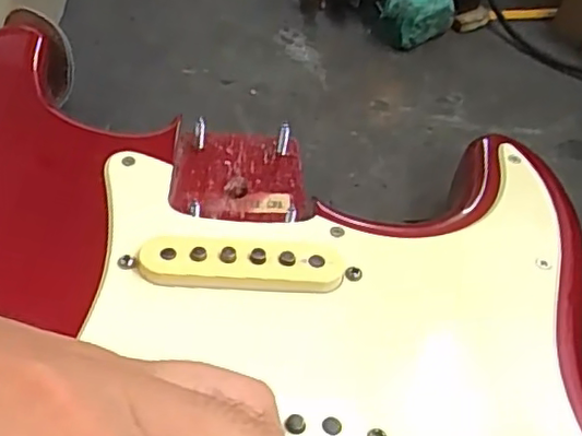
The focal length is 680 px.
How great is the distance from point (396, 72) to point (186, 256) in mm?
237

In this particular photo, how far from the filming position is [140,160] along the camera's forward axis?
264 mm

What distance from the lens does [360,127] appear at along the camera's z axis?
1.215ft

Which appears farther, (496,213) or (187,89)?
(187,89)

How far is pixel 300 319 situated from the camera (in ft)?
0.74

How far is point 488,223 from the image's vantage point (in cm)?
26.4

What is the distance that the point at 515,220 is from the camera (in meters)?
0.27

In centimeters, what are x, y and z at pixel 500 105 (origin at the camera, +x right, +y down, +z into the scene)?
(12.1, -6.5, 39.4)

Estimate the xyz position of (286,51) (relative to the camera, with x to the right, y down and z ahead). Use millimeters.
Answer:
(-3, -103, 418)

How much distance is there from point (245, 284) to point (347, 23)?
0.892 feet

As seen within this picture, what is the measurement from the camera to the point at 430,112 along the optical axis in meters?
0.39

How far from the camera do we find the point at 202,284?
0.22m

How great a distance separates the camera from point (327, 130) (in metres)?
0.37

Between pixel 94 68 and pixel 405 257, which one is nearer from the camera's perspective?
pixel 405 257

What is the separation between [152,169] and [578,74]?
296 millimetres

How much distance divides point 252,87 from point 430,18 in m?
0.13

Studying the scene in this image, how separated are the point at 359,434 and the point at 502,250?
9.8cm

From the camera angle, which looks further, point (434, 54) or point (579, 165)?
point (434, 54)

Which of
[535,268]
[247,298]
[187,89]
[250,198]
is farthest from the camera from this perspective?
[187,89]

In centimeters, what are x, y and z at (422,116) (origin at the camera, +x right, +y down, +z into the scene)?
(7.4, -5.8, 38.5)

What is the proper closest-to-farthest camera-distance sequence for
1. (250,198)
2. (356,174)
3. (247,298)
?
1. (247,298)
2. (250,198)
3. (356,174)

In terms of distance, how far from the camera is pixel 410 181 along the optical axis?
34.0cm

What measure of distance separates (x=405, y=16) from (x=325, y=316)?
0.830ft
